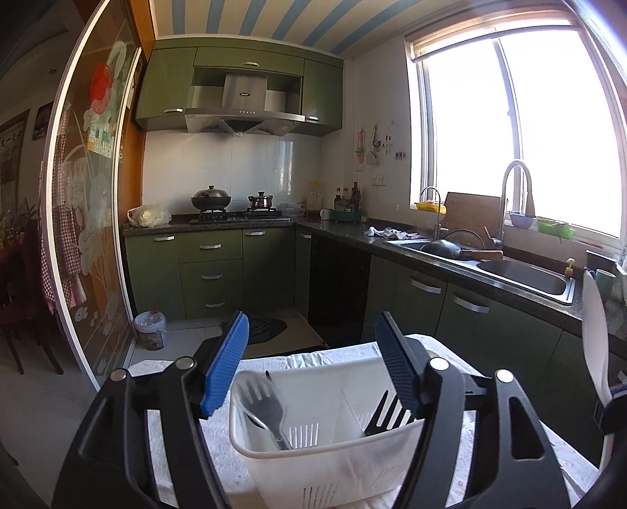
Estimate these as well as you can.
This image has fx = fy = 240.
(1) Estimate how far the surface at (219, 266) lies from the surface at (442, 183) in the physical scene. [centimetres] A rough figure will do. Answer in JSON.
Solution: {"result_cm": 163}
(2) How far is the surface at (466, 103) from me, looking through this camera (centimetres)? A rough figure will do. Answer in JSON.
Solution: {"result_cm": 104}
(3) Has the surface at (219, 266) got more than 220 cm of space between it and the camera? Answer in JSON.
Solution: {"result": false}
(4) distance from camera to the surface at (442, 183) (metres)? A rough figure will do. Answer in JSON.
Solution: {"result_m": 1.34}
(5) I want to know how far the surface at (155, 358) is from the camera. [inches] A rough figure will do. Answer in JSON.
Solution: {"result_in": 49}
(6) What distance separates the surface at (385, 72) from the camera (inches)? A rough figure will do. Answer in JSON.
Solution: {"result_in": 56}
